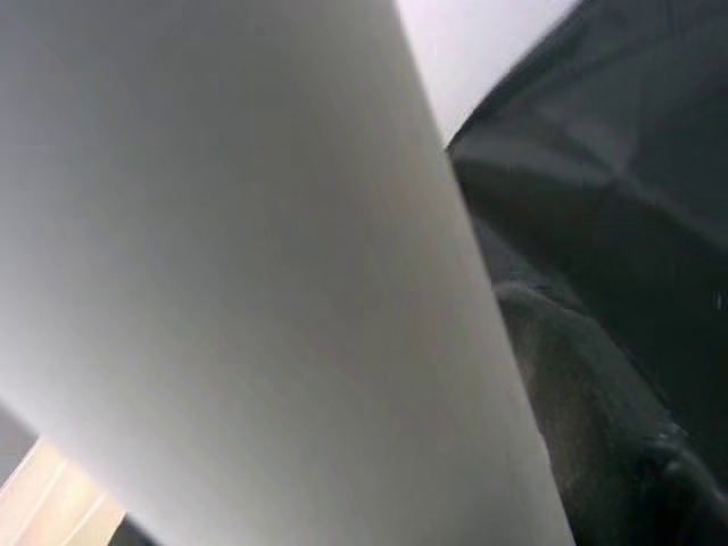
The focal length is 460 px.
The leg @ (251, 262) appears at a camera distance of 6.0cm.
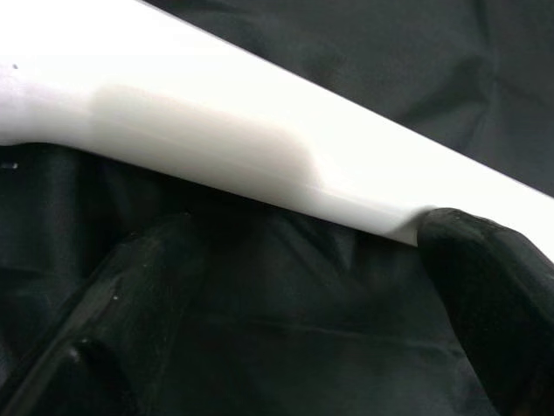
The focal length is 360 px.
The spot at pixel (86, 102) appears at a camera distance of 7.1cm.
